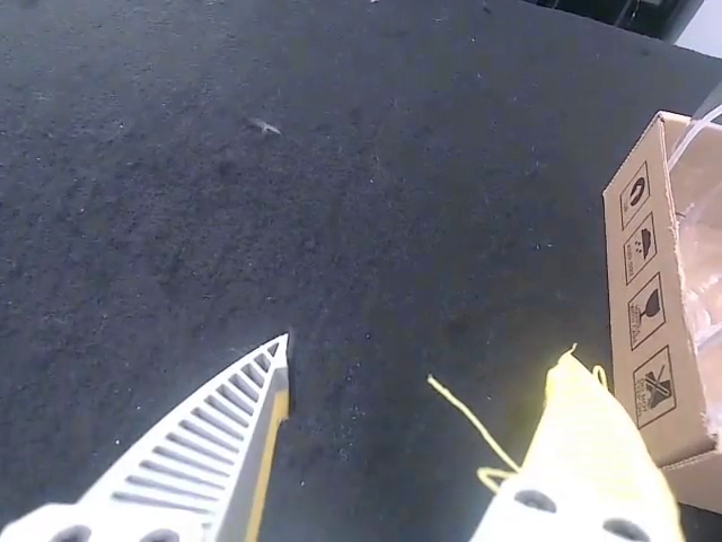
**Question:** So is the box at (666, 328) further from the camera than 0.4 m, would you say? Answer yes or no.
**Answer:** no

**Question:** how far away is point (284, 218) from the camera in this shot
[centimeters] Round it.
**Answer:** Around 22 cm.

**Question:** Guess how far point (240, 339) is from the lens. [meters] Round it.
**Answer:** Its depth is about 0.20 m.

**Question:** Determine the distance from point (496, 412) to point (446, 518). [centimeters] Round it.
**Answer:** I'd say 4 cm.

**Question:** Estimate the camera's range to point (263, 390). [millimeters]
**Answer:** Maybe 108 mm.

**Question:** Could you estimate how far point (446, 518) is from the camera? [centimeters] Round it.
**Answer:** 17 cm or so.

